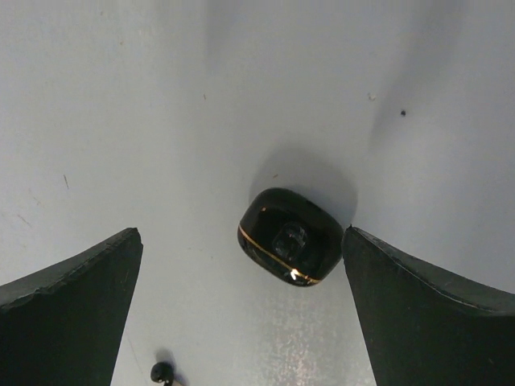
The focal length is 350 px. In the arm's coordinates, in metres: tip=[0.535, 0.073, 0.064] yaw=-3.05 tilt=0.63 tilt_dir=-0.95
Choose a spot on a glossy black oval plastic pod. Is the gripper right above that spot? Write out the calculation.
Glossy black oval plastic pod: pixel (290, 235)
Going straight down, the gripper lands at: (261, 210)
Offset right in the picture ≈ 0.016 m
Offset up in the picture ≈ -0.010 m
Picture right, in the arm's axes = (cos(yaw), sin(yaw)) = (cos(-3.05), sin(-3.05)) = (-0.996, -0.091)
Picture up, in the arm's axes = (-sin(yaw), cos(yaw)) = (0.091, -0.996)
Move = offset right × picture right + offset up × picture up = 0.016 × (-0.996, -0.091) + (-0.010) × (0.091, -0.996) = (-0.017, 0.009) m
Target = tip + move = (0.535, 0.073) + (-0.017, 0.009) = (0.518, 0.082) m
Distance to move = √((-0.017)² + 0.009²) = 0.019 m
Lined up (within 0.02 m)? 0.019 < 0.02, so yes
